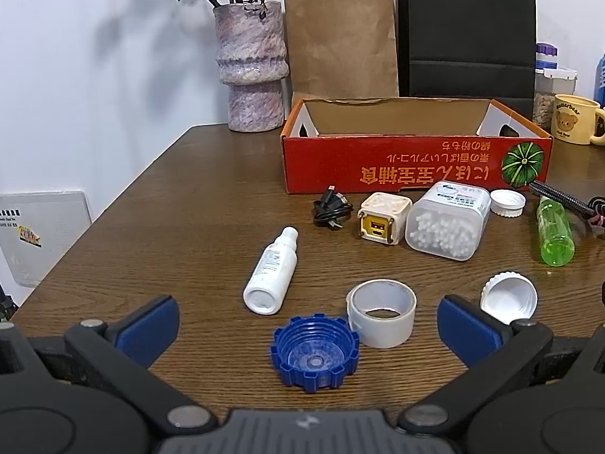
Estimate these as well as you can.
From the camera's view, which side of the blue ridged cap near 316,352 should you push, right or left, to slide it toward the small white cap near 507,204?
Left.

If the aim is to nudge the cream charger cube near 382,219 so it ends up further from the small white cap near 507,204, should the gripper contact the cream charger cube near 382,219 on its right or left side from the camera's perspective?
Right.

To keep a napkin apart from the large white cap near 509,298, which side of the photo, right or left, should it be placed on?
Left.

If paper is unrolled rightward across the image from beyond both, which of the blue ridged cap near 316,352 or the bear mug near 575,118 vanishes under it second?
The bear mug.

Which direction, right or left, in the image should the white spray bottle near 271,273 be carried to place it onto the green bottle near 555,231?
Right.

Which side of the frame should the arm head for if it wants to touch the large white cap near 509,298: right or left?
Right.

